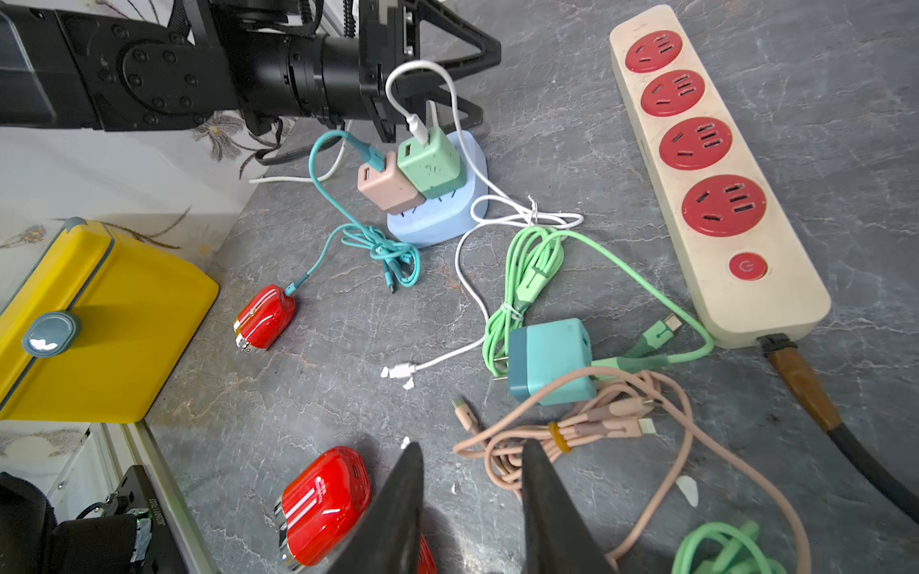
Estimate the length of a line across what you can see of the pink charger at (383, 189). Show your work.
True span ≈ 3.9 cm
Edges: (368, 199), (405, 176)
Apparent span = √((405 − 368)² + (199 − 176)²) = 44 px
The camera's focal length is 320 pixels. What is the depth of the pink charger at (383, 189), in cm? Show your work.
Depth = focal length × true span ÷ apparent span = 320 × 3.9 ÷ 44 = 28.4 cm
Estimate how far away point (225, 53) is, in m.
0.210
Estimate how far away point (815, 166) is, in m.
0.188
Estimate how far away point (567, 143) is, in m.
0.284
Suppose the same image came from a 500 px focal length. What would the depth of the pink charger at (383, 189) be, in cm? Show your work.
Depth = focal length × true span ÷ apparent span = 500 × 3.9 ÷ 44 = 44.3 cm
